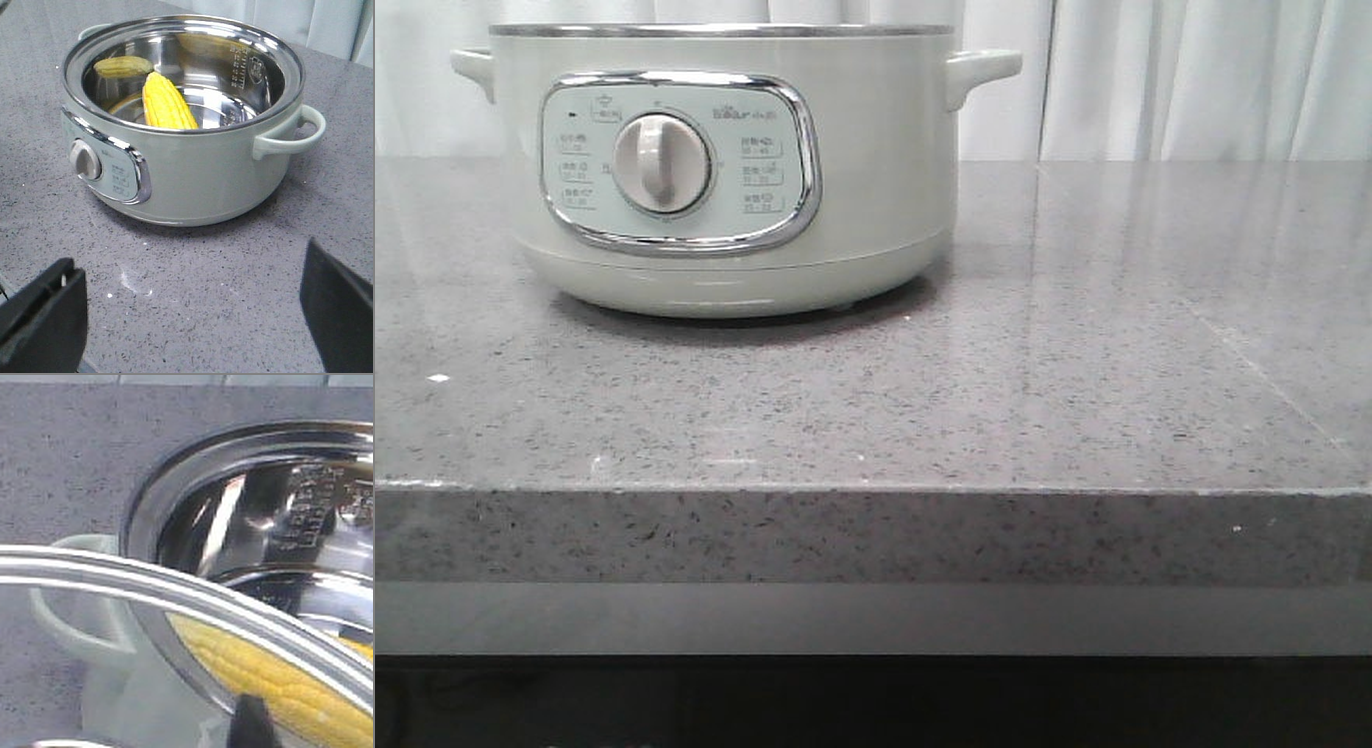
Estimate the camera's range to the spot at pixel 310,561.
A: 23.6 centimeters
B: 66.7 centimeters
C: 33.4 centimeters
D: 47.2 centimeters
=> D
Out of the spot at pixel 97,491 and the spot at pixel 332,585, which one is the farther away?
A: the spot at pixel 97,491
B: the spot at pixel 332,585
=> A
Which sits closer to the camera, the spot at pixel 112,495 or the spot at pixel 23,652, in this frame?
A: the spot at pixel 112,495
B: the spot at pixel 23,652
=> B
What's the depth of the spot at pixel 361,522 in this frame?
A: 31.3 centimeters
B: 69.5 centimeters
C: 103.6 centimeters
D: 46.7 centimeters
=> D
